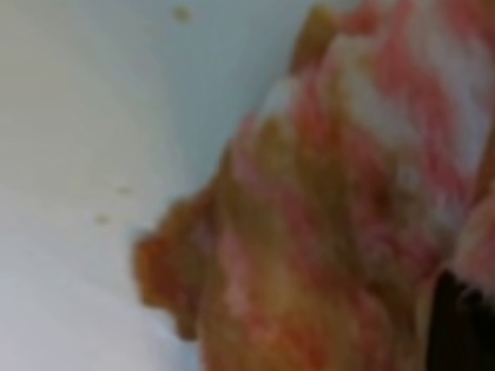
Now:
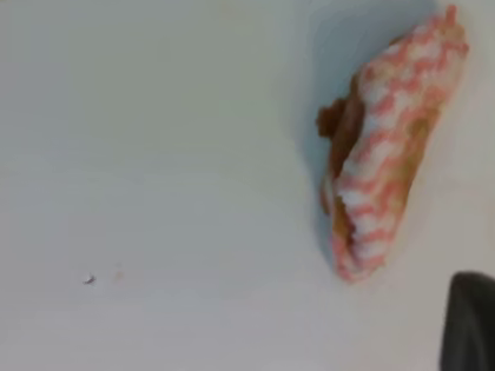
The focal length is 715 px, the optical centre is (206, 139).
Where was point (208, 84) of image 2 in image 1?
out of view
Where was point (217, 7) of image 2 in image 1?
out of view
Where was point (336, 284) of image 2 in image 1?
out of view
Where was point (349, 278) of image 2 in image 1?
out of view
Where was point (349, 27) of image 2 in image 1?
out of view
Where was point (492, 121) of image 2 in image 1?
out of view
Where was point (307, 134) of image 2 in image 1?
out of view
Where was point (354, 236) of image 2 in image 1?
out of view
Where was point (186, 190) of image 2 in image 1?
out of view
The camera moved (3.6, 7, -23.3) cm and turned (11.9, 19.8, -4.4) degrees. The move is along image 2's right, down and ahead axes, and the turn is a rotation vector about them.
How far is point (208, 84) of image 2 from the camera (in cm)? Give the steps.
Match in image 1: out of view, so can't triangulate
Depth: about 37.3 cm
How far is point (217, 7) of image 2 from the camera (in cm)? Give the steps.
Match in image 1: out of view, so can't triangulate
Depth: about 37.9 cm
